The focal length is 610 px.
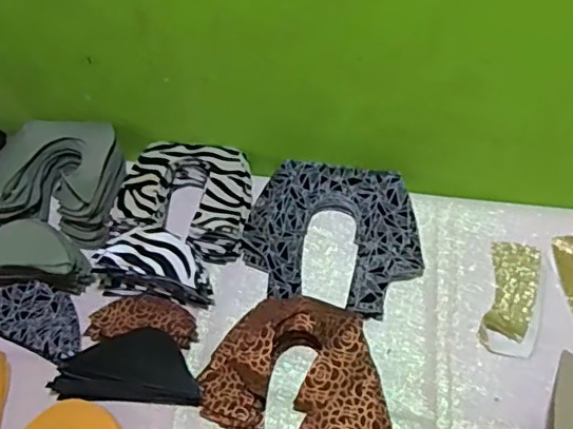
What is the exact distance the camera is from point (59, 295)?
0.684 meters

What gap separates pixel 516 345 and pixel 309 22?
400 millimetres

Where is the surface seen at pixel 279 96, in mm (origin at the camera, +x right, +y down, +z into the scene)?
(-9, -138, 708)

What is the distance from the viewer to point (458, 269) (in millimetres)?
711

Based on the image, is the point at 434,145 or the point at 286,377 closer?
the point at 286,377

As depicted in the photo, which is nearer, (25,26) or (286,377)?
(286,377)

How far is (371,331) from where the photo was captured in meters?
0.662

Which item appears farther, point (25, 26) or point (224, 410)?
point (25, 26)

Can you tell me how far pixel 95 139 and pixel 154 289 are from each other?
0.688 feet

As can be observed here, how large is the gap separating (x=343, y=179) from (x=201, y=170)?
18.0 cm

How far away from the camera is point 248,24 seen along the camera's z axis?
633 millimetres

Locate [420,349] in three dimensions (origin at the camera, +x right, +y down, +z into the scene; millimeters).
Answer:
(143, 145, 658)

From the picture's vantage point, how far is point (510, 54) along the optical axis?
1.952 ft

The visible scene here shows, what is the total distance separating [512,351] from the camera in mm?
651

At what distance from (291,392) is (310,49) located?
36.1cm

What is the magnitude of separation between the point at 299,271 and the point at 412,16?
0.985ft

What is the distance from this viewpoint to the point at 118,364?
2.020 ft

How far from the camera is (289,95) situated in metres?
0.704

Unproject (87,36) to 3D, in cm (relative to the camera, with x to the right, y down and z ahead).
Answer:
(-21.8, -19.5, 65.4)

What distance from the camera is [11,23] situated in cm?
70.5

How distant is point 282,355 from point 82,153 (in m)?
0.365
